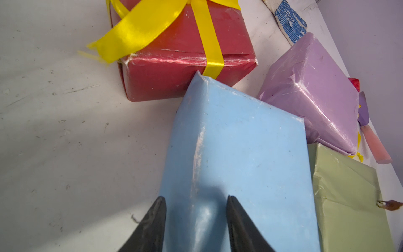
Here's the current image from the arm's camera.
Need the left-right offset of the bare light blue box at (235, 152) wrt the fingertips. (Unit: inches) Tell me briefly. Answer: Close to 1.1 inches to the right.
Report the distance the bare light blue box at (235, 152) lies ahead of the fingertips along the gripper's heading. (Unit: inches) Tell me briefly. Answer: 1.0 inches from the fingertips.
